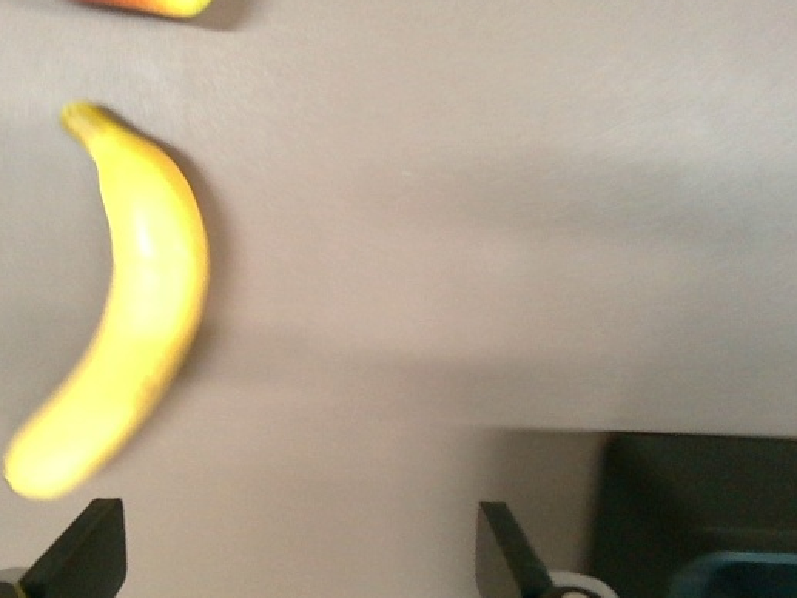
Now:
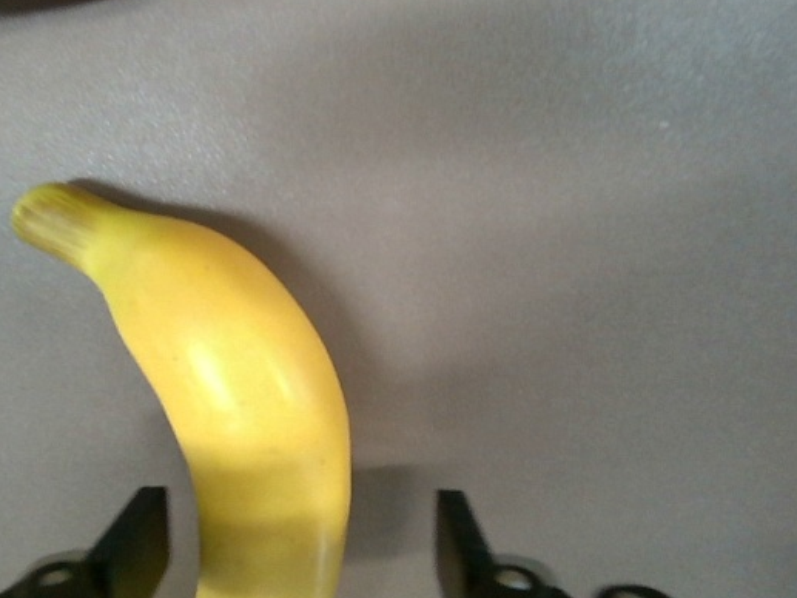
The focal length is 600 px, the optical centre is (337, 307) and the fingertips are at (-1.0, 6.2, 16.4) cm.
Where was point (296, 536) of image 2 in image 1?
[161, 324]
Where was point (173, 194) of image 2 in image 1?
[150, 130]
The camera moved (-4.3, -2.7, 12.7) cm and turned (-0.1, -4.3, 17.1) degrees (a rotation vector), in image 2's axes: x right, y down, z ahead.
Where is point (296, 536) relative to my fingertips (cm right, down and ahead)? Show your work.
Match in image 1: (161, 324)
Lens distortion: small
With the camera's turn undone = (161, 324) rotated by (0.1, 4.3, -17.1) degrees = (221, 366)
Parallax in y = 366 − 536 = -170 px
Pixels from centre = 366 − 307 = 59 px
Depth = (focal length × move down − pixels from centre × move ahead) ÷ parallax = (600 × (-2.7) − 59 × 12.7) ÷ (-170) = (-1620 − 749.3) ÷ (-170) = -2369.3 ÷ (-170) = 13.9 cm
Right of the camera = (x − centre x) × depth ÷ focal length = (296 − 337) × 13.9 ÷ 600 = -0.9 cm
Down from the camera = (y − centre y) × depth ÷ focal length = (536 − 307) × 13.9 ÷ 600 = 5.3 cm
Offset = (right, down, depth) − fingertips = (-0.9, 5.3, 13.9) − (-1.0, 6.2, 16.4) = (0.1, -0.9, -2.5) cm
If I closed now, would that point be between the fingertips? maybe
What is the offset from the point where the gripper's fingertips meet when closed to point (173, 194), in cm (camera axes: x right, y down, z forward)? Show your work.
Match in image 1: (150, 130)
Lens distortion: small
With the camera's turn undone = (150, 130) rotated by (0.1, 4.3, -17.1) degrees = (155, 188)
Parallax in x = 155 − 173 = -18 px
Pixels from centre = 155 − 337 = -182 px
Depth = (focal length × move right − pixels from centre × move ahead) ÷ parallax = (600 × (-4.3) − (-182) × 12.7) ÷ (-18) = (-2580 − (-2311.4)) ÷ (-18) = -268.6 ÷ (-18) = 14.9 cm
Right of the camera = (x − centre x) × depth ÷ focal length = (173 − 337) × 14.9 ÷ 600 = -4.1 cm
Down from the camera = (y − centre y) × depth ÷ focal length = (194 − 307) × 14.9 ÷ 600 = -2.8 cm
Offset = (right, down, depth) − fingertips = (-4.1, -2.8, 14.9) − (-1.0, 6.2, 16.4) = (-3.1, -9.0, -1.5) cm
If I closed now, would that point be between the fingertips? no
